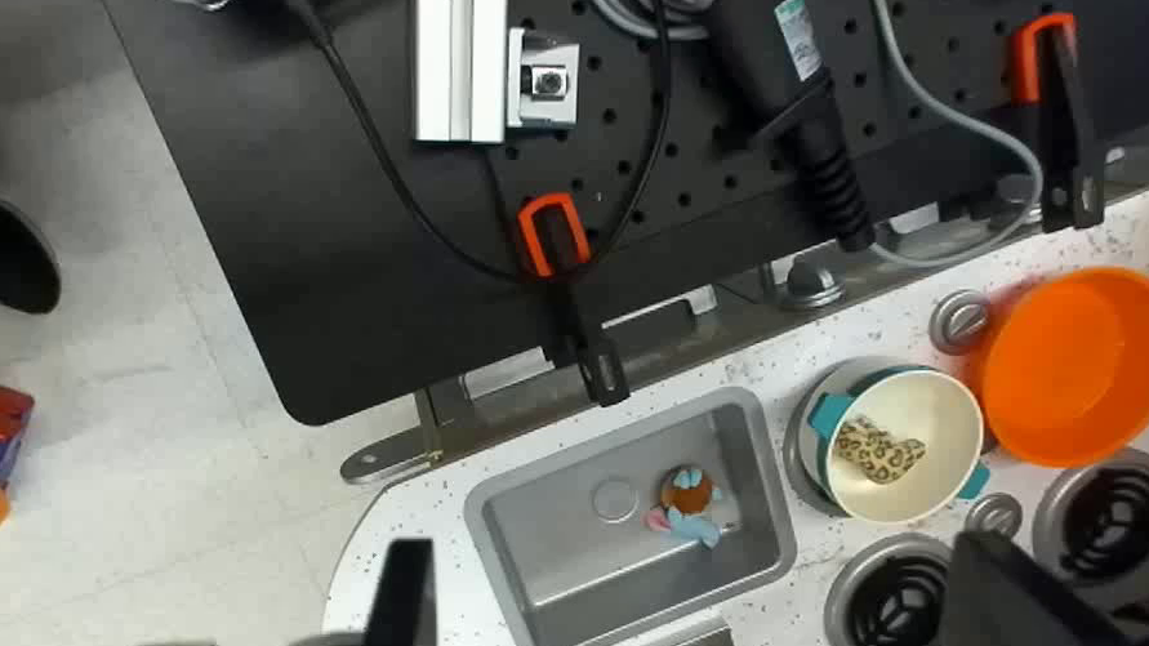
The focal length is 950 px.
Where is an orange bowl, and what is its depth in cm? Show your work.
Location: (1078, 366)
Edges: (1017, 301), (1143, 427)
Apparent span = √((1143 − 1017)² + (427 − 301)²) = 178 px
Physical span ≈ 15.0 cm
Distance = focal length × physical span ÷ apparent span = 950 × 15.0 ÷ 178 = 80.1 cm
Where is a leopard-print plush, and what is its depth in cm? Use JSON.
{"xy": [865, 444], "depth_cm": 74.9}
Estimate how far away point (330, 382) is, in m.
0.519
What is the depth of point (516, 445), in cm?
75.6
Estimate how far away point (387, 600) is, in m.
0.133
